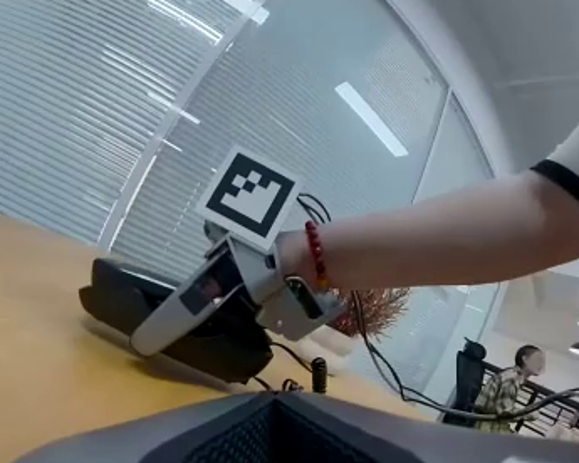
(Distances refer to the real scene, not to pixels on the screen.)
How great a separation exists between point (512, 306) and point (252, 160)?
3.226 m

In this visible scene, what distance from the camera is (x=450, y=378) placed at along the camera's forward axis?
6.040ft

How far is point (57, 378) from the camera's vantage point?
0.370ft

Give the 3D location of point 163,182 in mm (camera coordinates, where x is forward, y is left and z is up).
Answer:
(698, 364, 152)

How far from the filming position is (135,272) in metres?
0.199

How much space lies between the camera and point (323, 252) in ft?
0.736

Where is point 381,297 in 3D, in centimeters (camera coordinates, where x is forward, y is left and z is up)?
(43.8, -17.0, -11.8)

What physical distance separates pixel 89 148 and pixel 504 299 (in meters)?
3.419

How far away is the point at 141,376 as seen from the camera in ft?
0.558

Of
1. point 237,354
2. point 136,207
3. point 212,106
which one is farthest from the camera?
point 212,106

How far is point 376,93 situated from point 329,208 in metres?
0.614

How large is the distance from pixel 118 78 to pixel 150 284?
0.748 m

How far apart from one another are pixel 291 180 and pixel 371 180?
98.9 cm

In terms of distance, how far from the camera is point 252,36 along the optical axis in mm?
798

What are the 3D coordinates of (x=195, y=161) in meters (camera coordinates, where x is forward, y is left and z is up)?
(0.743, 0.282, 0.217)

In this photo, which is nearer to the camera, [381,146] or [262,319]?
[262,319]

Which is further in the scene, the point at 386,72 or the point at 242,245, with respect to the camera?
the point at 386,72

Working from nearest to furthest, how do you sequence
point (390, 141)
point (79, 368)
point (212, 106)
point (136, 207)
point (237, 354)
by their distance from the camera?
1. point (79, 368)
2. point (237, 354)
3. point (136, 207)
4. point (212, 106)
5. point (390, 141)

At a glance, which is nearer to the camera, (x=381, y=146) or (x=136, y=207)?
(x=136, y=207)

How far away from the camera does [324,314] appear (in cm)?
21.1

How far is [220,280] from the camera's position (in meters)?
0.191

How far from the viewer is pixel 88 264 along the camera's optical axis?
1.284 ft

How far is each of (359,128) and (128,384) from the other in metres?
1.146
